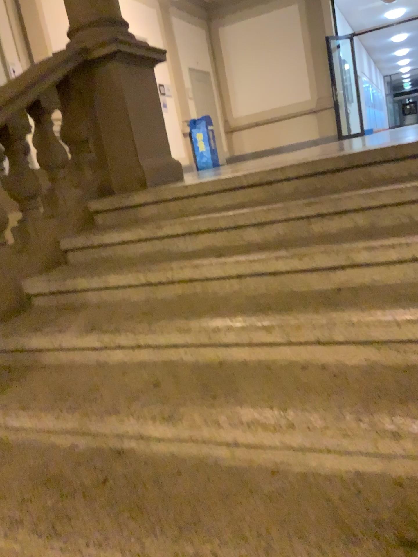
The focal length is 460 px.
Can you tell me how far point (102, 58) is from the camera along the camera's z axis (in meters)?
2.94

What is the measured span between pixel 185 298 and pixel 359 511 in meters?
1.04

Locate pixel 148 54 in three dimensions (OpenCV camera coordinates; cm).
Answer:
(-41, -150, 319)

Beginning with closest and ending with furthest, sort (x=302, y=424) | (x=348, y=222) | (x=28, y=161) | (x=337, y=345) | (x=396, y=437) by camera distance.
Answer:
(x=396, y=437) < (x=302, y=424) < (x=337, y=345) < (x=348, y=222) < (x=28, y=161)

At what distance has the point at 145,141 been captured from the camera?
127 inches

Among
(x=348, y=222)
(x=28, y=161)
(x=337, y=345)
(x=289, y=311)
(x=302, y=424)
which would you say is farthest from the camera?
(x=28, y=161)

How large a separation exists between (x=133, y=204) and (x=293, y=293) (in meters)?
1.36

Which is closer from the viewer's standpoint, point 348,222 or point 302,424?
point 302,424

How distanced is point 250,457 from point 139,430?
389mm

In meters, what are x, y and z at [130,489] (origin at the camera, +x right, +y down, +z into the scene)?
(-0.22, 0.62, 1.34)

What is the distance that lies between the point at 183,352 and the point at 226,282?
36cm

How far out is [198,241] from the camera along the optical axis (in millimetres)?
2268

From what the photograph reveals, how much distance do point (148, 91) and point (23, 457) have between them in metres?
2.52

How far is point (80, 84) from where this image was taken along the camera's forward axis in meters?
2.96

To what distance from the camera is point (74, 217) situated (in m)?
2.79

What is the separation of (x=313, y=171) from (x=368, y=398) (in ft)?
4.42

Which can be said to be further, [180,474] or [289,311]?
[289,311]

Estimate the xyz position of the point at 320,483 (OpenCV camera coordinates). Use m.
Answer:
(0.29, 0.54, 1.20)

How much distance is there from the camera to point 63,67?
2.77 metres

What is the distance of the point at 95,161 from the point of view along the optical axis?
3.07 m

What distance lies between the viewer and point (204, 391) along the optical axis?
4.92 ft

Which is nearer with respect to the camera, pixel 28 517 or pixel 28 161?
pixel 28 517

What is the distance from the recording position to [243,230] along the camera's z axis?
2.19 meters
